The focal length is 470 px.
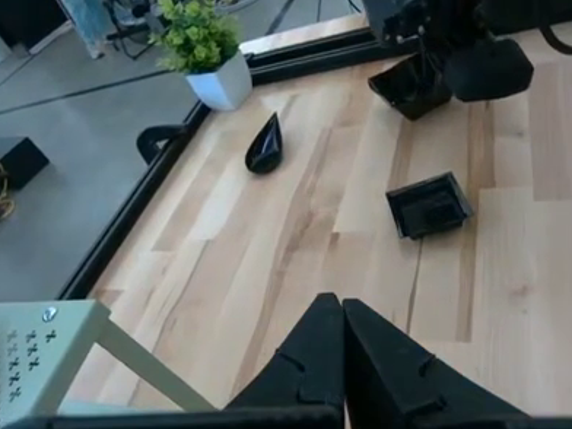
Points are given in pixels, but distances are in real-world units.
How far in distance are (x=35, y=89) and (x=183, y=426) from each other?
5.161 m

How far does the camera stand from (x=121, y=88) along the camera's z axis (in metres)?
3.732

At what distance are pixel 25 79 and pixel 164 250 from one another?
5.120 m

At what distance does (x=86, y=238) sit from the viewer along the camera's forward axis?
7.738 ft

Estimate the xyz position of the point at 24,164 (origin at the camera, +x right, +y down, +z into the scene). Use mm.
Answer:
(-1697, -324, 3126)

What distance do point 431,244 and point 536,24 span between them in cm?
17.7

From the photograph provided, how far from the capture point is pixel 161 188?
0.633 m

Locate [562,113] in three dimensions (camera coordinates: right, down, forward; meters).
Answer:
(0.265, -0.097, 0.444)

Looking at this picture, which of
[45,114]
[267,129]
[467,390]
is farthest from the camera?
[45,114]

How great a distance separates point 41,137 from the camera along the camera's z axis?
360.9cm

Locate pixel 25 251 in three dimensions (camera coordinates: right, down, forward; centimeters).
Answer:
(-135.5, 19.6, 249.1)

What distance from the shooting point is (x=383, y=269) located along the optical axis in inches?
15.44

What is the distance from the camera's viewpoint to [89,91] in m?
4.000

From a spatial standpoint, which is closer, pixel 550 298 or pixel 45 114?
pixel 550 298

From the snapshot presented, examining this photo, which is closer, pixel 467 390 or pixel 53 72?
pixel 467 390

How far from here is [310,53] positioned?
0.731 m

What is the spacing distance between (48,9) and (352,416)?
5.542 metres

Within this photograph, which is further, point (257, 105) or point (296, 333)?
point (257, 105)

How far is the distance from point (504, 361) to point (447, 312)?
5.3 cm

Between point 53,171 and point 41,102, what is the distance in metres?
1.418

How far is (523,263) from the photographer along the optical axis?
34.4 centimetres

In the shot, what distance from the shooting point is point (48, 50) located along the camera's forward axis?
526.7cm

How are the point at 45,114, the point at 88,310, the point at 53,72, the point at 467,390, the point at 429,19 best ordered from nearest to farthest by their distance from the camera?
1. the point at 467,390
2. the point at 88,310
3. the point at 429,19
4. the point at 45,114
5. the point at 53,72
